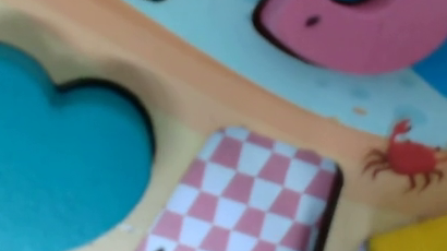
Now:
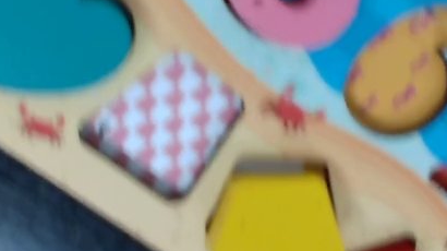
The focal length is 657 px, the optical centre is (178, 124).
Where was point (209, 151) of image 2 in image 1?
[313, 241]
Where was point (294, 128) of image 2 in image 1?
[426, 175]
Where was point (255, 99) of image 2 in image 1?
[353, 155]
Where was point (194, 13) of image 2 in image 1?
[224, 65]
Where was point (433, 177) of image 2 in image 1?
out of view
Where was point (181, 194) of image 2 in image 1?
out of view
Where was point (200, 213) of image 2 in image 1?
out of view
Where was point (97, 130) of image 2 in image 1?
out of view
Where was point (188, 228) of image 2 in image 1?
out of view
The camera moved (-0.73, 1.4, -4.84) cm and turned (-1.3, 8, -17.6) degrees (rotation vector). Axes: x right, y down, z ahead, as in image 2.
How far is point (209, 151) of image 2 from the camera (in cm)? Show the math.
Same point in image 1: (313, 241)
Lens distortion: small
Corrected for the turn = (313, 241) rotated by (1.3, -8, 17.6) degrees = (182, 245)
Parallax in y = 245 - 151 = 94 px
Pixels from centre = 245 - 124 = 121 px
Depth = (focal length * move down - pixels from centre * move ahead) / parallax = (657 * 1.4 - 121 * (-4.84)) / 94 = (919.8 - (-585.64)) / 94 = 1505.44 / 94 = 16.0 cm
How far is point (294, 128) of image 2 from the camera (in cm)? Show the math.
Same point in image 1: (426, 175)
Lens distortion: small
Corrected for the turn = (426, 175) rotated by (1.3, -8, 17.6) degrees = (303, 214)
Parallax in y = 214 - 128 = 86 px
Pixels from centre = 214 - 124 = 90 px
Depth = (focal length * move down - pixels from centre * move ahead) / parallax = (657 * 1.4 - 90 * (-4.84)) / 86 = (919.8 - (-435.6)) / 86 = 1355.4 / 86 = 15.8 cm
